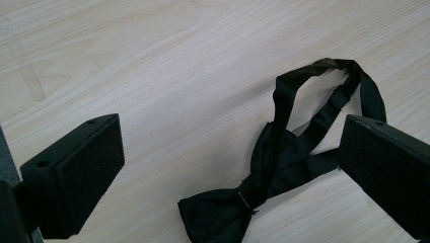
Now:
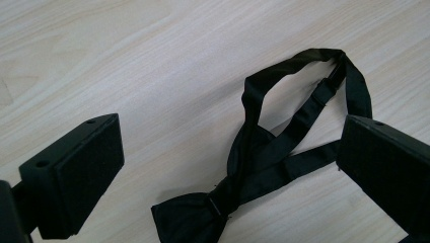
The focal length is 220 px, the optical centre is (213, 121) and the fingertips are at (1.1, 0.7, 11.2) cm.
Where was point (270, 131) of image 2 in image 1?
[291, 131]
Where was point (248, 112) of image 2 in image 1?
[278, 109]
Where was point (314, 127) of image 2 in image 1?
[332, 129]
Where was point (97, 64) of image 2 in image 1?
[127, 66]
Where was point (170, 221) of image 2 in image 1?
[197, 215]
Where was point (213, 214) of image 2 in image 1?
[240, 208]
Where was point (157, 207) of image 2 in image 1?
[185, 201]
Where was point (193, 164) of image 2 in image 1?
[217, 162]
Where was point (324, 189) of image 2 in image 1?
[343, 189]
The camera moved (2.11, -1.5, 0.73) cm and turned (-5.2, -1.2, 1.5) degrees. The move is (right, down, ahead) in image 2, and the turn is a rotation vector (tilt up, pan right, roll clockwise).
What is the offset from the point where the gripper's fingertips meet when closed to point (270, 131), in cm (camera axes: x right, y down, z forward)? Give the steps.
Same point in image 1: (291, 131)
Lens distortion: small
Without the rotation = (291, 131) rotated by (5.2, 1.2, -1.5) degrees = (296, 109)
Shift in x = 296 - 270 = 26 px
Pixels from centre = 296 - 213 = 83 px
Depth = (focal length * move right - pixels from centre * move ahead) / shift = (220 * 2.11 - 83 * 0.73) / 26 = (464.2 - 60.59) / 26 = 403.61 / 26 = 15.5 cm
Right of the camera = (x - centre x) * depth / focal length = (270 - 213) * 15.5 / 220 = 4.0 cm
Down from the camera = (y - centre y) * depth / focal length = (131 - 121) * 15.5 / 220 = 0.7 cm
Offset = (right, down, depth) - fingertips = (4.0, 0.7, 15.5) - (1.1, 0.7, 11.2) = (2.9, 0.0, 4.3) cm
Would closing now pinch that exact spot? no
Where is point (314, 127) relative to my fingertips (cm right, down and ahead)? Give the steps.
Same point in image 1: (332, 129)
Lens distortion: small
Without the rotation = (332, 129) rotated by (5.2, 1.2, -1.5) degrees = (338, 106)
Shift in x = 338 - 314 = 24 px
Pixels from centre = 338 - 213 = 125 px
Depth = (focal length * move right - pixels from centre * move ahead) / shift = (220 * 2.11 - 125 * 0.73) / 24 = (464.2 - 91.25) / 24 = 372.95 / 24 = 15.5 cm
Right of the camera = (x - centre x) * depth / focal length = (314 - 213) * 15.5 / 220 = 7.1 cm
Down from the camera = (y - centre y) * depth / focal length = (127 - 121) * 15.5 / 220 = 0.4 cm
Offset = (right, down, depth) - fingertips = (7.1, 0.4, 15.5) - (1.1, 0.7, 11.2) = (6.0, -0.3, 4.3) cm
Would closing now pinch that exact spot? no
